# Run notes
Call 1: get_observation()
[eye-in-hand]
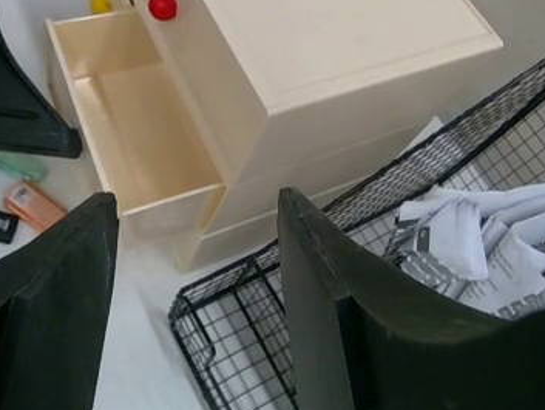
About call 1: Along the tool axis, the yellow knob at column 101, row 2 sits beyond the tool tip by 28.9 centimeters.
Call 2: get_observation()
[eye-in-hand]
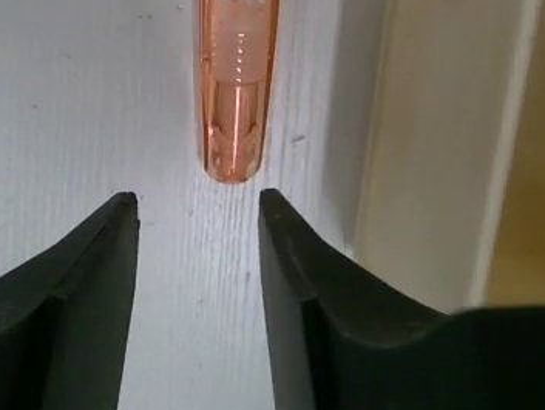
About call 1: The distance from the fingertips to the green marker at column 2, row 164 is 39.2 centimeters.
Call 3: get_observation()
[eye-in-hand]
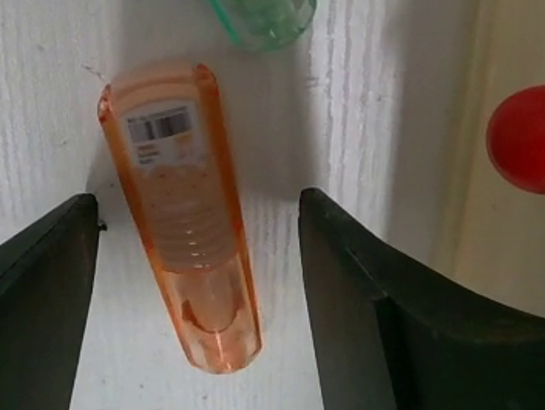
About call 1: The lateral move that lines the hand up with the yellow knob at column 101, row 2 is 8.3 centimeters left.
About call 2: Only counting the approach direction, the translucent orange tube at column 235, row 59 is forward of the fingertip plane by 6.0 centimeters.
